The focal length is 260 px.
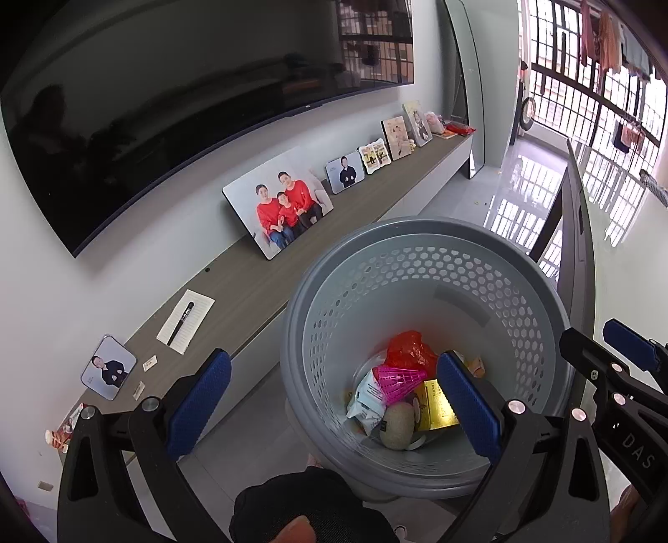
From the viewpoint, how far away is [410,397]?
325mm

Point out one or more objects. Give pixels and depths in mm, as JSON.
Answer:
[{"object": "worktop", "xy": [233, 288], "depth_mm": 665}, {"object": "big grey bin", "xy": [421, 251], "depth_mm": 288}]

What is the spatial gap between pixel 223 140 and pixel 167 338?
53.5cm

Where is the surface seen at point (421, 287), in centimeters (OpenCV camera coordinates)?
(11.7, 1.2, 32.9)

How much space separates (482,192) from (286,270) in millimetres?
1573

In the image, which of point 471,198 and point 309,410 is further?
point 471,198

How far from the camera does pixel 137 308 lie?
585 mm

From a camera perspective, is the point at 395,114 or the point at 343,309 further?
the point at 395,114

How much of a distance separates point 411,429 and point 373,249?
0.838ft

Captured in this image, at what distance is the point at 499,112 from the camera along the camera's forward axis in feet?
4.614

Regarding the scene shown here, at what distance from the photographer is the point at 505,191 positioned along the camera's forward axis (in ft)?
5.049

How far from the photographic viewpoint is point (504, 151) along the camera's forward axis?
163.7 cm

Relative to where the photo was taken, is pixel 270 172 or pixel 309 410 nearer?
pixel 309 410

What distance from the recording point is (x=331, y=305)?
27.1cm

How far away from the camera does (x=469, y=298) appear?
0.997 ft

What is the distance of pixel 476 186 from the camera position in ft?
5.173

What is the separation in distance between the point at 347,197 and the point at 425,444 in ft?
2.588

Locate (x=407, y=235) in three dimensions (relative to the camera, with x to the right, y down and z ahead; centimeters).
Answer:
(8.2, -4.9, 27.5)
